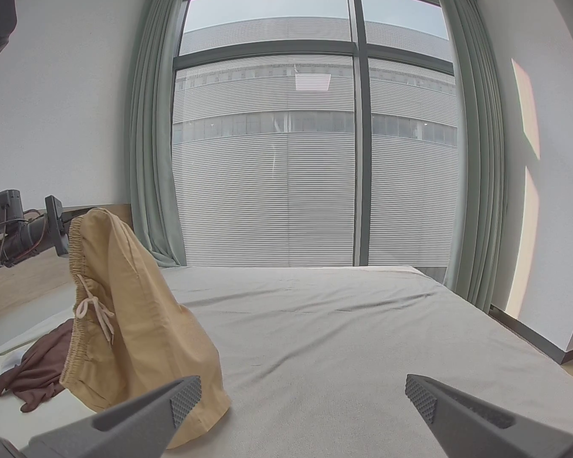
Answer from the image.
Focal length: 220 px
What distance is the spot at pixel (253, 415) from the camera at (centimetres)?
33.1 centimetres from the camera.
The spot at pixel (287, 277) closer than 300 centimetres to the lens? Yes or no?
yes
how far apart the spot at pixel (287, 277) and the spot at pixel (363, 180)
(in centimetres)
approx 80.8 centimetres
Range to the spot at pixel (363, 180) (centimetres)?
Depth: 142.1 centimetres.
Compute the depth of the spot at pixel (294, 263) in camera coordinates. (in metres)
Depth: 1.617 metres.
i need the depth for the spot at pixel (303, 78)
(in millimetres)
Maybe 1525 millimetres.
